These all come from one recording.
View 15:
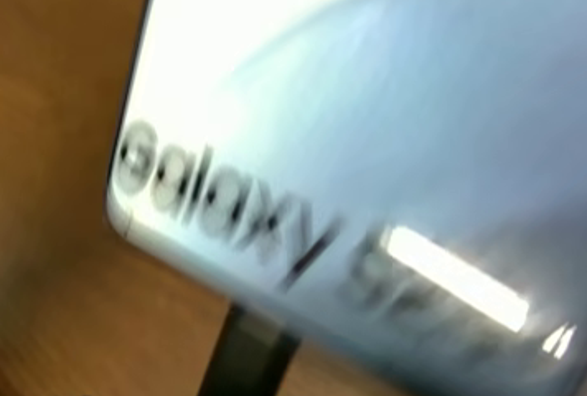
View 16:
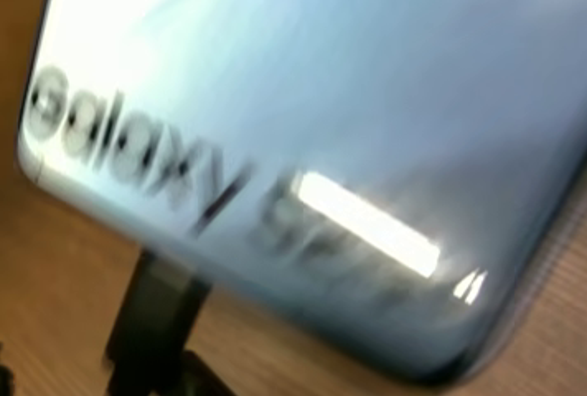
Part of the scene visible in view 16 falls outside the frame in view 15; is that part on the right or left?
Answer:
Right.
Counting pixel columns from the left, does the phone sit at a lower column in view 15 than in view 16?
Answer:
No.
